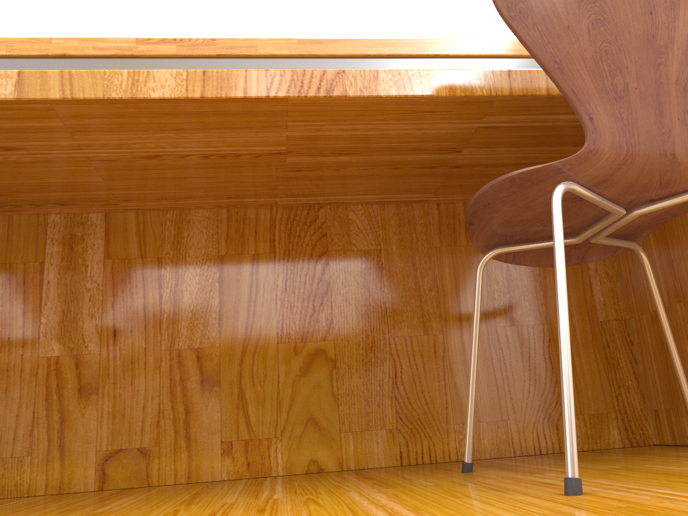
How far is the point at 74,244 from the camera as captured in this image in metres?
1.24

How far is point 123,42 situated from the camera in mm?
1431

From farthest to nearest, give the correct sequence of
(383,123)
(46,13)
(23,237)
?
(46,13) > (23,237) > (383,123)

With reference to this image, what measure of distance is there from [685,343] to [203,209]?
1.01m

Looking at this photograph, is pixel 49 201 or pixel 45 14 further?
pixel 45 14

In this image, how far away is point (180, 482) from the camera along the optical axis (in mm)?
1136

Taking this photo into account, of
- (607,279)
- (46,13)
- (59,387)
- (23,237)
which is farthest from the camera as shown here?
(46,13)

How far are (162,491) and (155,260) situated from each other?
0.47m

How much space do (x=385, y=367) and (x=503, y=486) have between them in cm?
54

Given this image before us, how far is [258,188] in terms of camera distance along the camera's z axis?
47.4 inches

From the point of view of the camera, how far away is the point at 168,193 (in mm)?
1194

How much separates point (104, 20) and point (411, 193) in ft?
14.8

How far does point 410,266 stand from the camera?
131 cm

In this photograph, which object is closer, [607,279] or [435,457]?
[435,457]

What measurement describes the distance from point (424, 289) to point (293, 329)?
0.30 metres

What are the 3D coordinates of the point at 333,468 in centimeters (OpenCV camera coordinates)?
(-2, 41, 117)

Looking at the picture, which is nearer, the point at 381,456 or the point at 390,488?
the point at 390,488

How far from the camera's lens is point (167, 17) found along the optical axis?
15.7 feet

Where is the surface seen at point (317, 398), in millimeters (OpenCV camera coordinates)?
(-54, 285, 1207)

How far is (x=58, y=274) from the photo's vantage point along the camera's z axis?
4.01ft

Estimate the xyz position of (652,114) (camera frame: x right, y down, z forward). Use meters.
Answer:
(0.40, -0.18, 0.76)

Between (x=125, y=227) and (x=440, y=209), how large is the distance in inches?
27.1

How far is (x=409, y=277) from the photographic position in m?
1.30
